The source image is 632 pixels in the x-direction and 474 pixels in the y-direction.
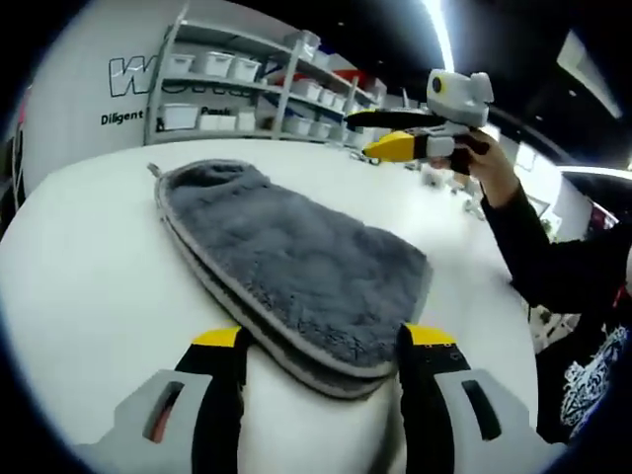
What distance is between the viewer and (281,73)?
8.053ft

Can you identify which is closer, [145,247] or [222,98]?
[145,247]

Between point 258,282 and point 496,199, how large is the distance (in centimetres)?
33.8

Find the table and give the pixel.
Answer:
(89,296)

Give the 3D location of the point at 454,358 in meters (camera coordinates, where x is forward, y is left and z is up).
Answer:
(0.071, -0.064, -0.058)

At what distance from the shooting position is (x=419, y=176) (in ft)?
4.308

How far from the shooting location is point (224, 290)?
0.427 feet

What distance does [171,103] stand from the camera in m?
1.575

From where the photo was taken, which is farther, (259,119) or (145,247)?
(259,119)

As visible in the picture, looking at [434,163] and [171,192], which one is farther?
[434,163]

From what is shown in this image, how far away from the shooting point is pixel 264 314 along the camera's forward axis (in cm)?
11.6

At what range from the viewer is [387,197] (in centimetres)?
52.0

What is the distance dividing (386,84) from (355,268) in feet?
19.607

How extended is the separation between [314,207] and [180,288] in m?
0.176

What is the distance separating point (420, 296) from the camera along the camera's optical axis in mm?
159

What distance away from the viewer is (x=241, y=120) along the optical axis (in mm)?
2148

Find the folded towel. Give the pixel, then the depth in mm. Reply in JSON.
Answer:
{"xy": [296, 262], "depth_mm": 157}

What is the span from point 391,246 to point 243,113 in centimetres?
262.3

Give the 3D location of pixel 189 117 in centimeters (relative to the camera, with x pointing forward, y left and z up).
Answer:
(160.9, 135.8, 124.3)
